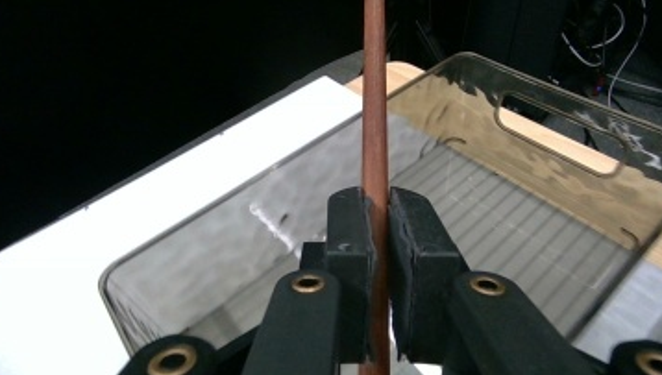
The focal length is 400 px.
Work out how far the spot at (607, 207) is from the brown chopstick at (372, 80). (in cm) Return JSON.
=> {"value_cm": 20.6}
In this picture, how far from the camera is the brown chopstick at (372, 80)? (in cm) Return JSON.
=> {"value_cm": 12.7}
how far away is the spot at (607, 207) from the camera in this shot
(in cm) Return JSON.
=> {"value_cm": 24.9}
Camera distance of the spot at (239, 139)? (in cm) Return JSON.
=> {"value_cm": 35.7}
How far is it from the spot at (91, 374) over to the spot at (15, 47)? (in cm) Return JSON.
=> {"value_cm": 54.3}
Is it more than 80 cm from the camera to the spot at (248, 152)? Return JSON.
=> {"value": false}
